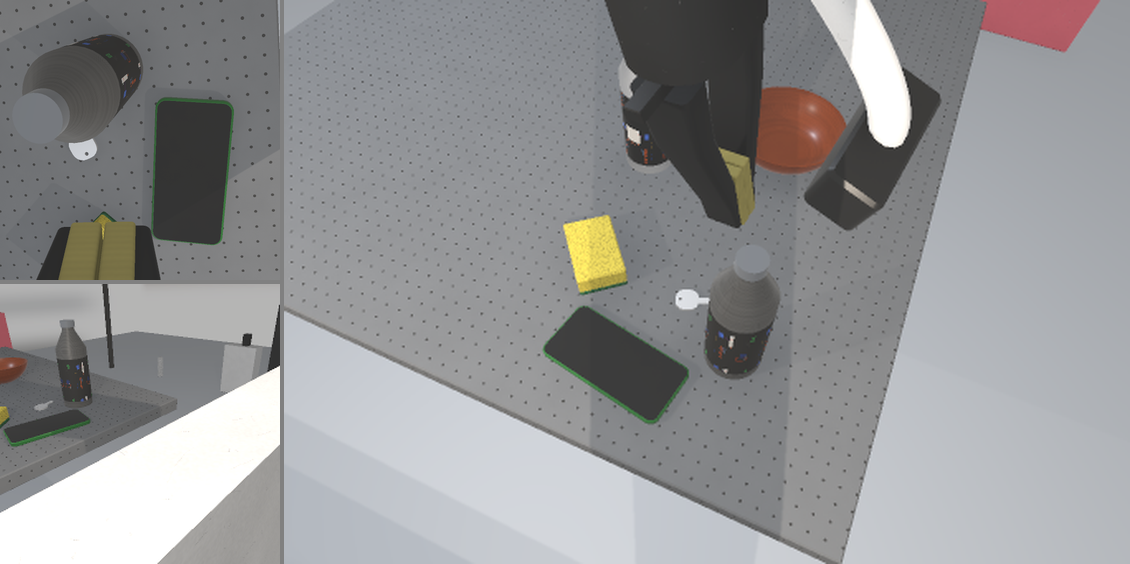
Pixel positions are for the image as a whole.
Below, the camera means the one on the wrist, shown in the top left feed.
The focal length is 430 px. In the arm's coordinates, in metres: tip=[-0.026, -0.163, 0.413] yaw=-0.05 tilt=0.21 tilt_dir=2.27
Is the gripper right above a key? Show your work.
Key: at (83, 149)
Spot straight below the gripper: (184, 64)
Offset right in the image ~ -0.104 m
Offset up in the image ~ -0.086 m
Image right, in the arm's axes = (cos(yaw), sin(yaw)) = (cos(-0.05), sin(-0.05)) = (0.999, -0.050)
Image up, in the arm's axes = (-sin(yaw), cos(yaw)) = (0.050, 0.999)
Move = offset right * image right + offset up * image up = -0.104 * (0.999, -0.050) + (-0.086) * (0.050, 0.999) = (-0.108, -0.081) m
Target = tip + move = (-0.026, -0.163) + (-0.108, -0.081) = (-0.134, -0.244) m
Length of the move = sqrt((-0.108)**2 + (-0.081)**2) = 0.135 m
Lined up (within 0.02 m)? 0.135 >= 0.02, so no
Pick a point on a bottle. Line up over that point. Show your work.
Bottle: at (77, 90)
Spot straight below the gripper: (184, 64)
Offset right in the image ~ -0.057 m
Offset up in the image ~ 0.007 m (measured in the arm's xy plane; from this camera angle, the point appears below the landing spot)
Image right, in the arm's axes = (cos(yaw), sin(yaw)) = (cos(-0.05), sin(-0.05)) = (0.999, -0.050)
Image up, in the arm's axes = (-sin(yaw), cos(yaw)) = (0.050, 0.999)
Move = offset right * image right + offset up * image up = -0.057 * (0.999, -0.050) + 0.007 * (0.050, 0.999) = (-0.057, 0.010) m
Target = tip + move = (-0.026, -0.163) + (-0.057, 0.010) = (-0.083, -0.153) m
Length of the move = sqrt((-0.057)**2 + 0.010**2) = 0.058 m
Already lined up (within 0.02 m)? 0.058 >= 0.02, so no
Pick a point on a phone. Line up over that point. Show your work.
Phone: at (191, 169)
Spot straight below the gripper: (184, 64)
Offset right in the image ~ 0.007 m
Offset up in the image ~ -0.103 m
Image right, in the arm's axes = (cos(yaw), sin(yaw)) = (cos(-0.05), sin(-0.05)) = (0.999, -0.050)
Image up, in the arm's axes = (-sin(yaw), cos(yaw)) = (0.050, 0.999)
Move = offset right * image right + offset up * image up = 0.007 * (0.999, -0.050) + (-0.103) * (0.050, 0.999) = (0.002, -0.103) m
Target = tip + move = (-0.026, -0.163) + (0.002, -0.103) = (-0.024, -0.266) m
Length of the move = sqrt(0.002**2 + (-0.103)**2) = 0.103 m
Already lined up (within 0.02 m)? 0.103 >= 0.02, so no
